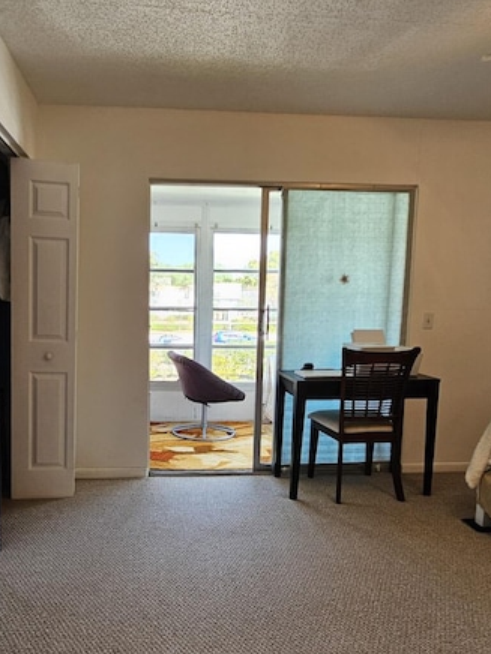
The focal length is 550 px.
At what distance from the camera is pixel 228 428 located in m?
5.23

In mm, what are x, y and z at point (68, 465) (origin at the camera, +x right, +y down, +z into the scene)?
(-1063, 832, 3112)

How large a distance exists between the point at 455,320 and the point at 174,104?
2.37m

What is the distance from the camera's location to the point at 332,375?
3529 millimetres

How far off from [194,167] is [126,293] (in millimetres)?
922

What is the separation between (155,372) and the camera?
5349 millimetres

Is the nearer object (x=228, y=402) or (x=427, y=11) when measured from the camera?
(x=427, y=11)

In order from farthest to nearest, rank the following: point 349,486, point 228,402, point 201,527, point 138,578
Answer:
point 228,402
point 349,486
point 201,527
point 138,578

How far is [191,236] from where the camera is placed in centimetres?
531

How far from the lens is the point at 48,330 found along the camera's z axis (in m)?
3.01

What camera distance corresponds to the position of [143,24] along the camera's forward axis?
97.4 inches

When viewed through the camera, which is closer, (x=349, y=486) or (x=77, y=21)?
(x=77, y=21)

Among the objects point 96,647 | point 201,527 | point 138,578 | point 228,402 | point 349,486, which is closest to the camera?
point 96,647

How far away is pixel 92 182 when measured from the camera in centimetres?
348

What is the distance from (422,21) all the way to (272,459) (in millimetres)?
2704

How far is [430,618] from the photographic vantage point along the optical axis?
2132mm

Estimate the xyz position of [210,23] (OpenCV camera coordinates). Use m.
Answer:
(-0.17, -1.32, 2.49)

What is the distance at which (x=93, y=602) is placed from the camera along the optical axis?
207cm

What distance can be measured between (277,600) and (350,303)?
2221 millimetres

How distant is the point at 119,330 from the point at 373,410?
5.49ft

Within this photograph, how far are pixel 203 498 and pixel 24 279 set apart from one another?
1659mm

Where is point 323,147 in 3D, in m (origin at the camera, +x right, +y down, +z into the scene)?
(0.48, -1.16, 3.77)

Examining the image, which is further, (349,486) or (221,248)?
(221,248)
